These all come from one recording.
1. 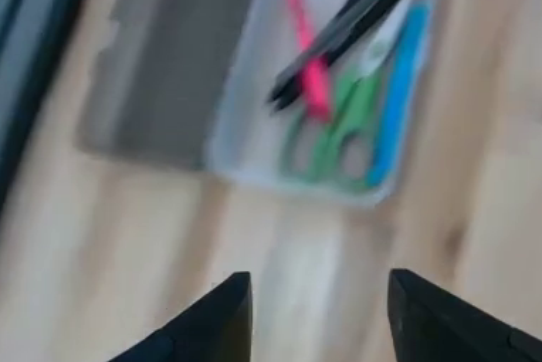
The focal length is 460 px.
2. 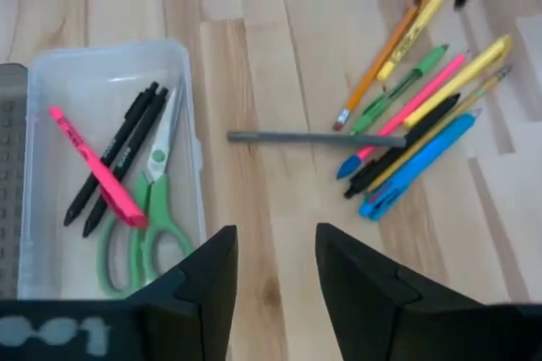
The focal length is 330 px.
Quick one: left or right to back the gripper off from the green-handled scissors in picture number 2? Right
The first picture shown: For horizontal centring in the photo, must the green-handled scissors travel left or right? Left
